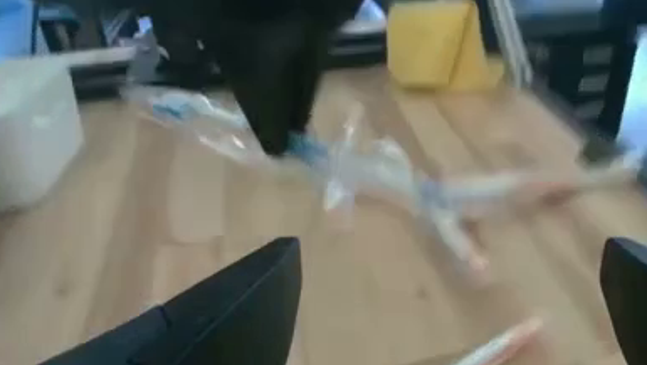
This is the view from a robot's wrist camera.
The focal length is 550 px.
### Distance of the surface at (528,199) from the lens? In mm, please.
Looks like 404 millimetres.

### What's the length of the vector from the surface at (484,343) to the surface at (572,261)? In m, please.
Approximately 0.094 metres.

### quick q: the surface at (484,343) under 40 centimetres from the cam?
Yes

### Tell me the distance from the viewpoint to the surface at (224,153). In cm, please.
About 51.8 centimetres.

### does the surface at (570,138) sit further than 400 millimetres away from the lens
Yes

